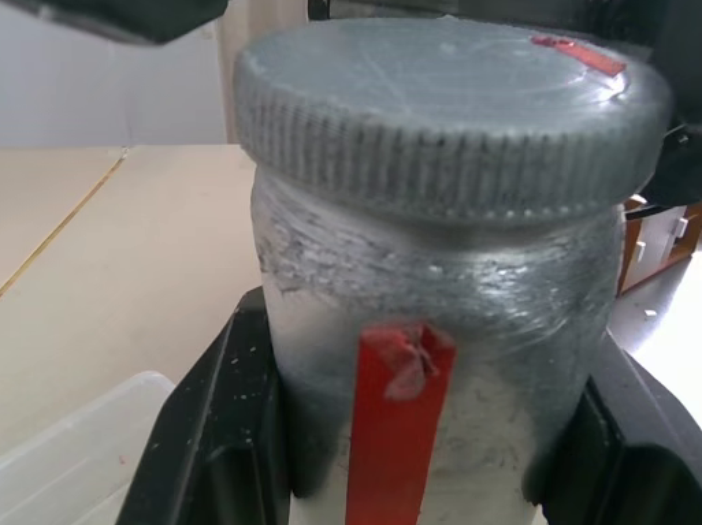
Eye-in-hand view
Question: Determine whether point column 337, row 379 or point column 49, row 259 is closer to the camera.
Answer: point column 337, row 379

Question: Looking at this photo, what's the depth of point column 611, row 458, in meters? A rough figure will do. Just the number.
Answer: 0.06

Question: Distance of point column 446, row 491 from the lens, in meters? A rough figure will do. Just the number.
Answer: 0.07

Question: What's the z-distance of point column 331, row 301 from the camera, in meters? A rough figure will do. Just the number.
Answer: 0.06

